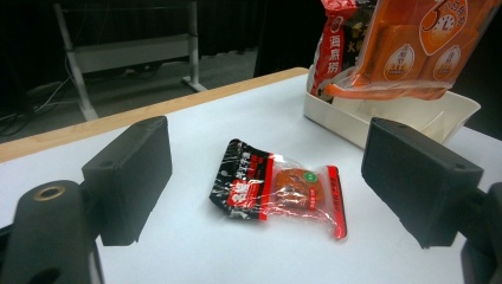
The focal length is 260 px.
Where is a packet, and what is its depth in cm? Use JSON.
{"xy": [265, 186], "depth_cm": 31.0}
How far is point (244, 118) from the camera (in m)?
0.459
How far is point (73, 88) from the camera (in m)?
1.785
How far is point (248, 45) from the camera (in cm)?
276.4
